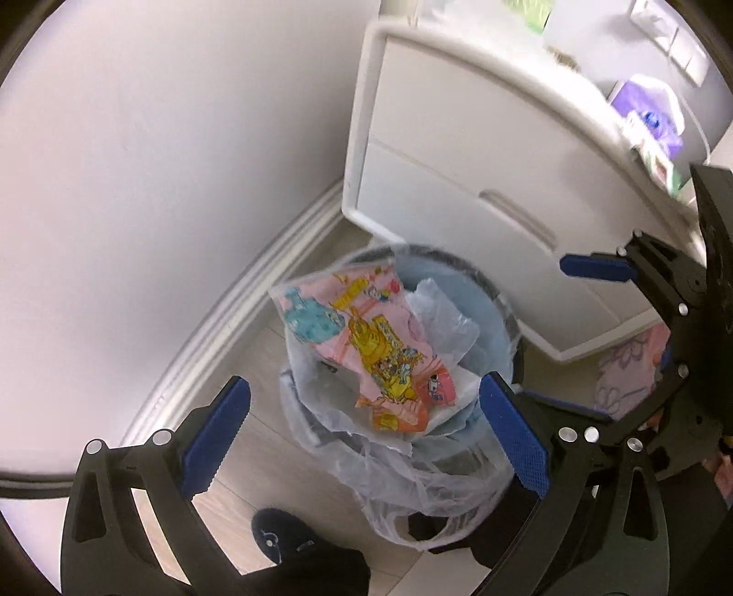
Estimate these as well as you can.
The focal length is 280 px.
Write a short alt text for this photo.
Gripper view of a lined trash bin with a pink cartoon-printed wrapper inside, next to a white cabinet.

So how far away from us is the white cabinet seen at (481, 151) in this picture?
20.3 centimeters

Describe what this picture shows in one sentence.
A gripper with blue pads is held above a round bin lined with a clear plastic bag, which has a colorful pink printed wrapper in it and stands on the floor beside a white cabinet.

